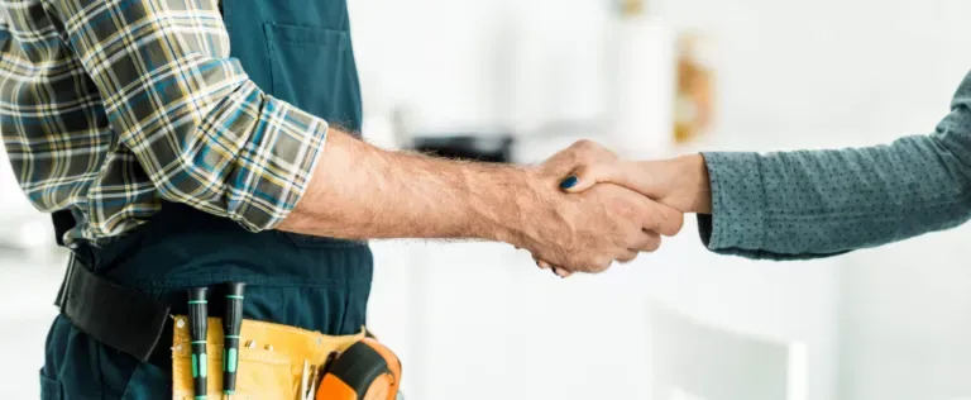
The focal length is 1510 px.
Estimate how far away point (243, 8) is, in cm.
141.8
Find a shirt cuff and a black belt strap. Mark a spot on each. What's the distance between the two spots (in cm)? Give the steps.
Shirt cuff: at (276, 166), depth ~ 131.1 cm
Black belt strap: at (111, 312), depth ~ 139.2 cm
Offset in the image plane ~ 20.9 cm
Depth offset = 139.2 - 131.1 = 8.1 cm
Total distance = sqrt(offset in the image plane**2 + depth offset**2) = sqrt(20.9**2 + 8.1**2) = 22.4 cm
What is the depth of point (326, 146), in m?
1.348
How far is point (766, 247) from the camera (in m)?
1.705
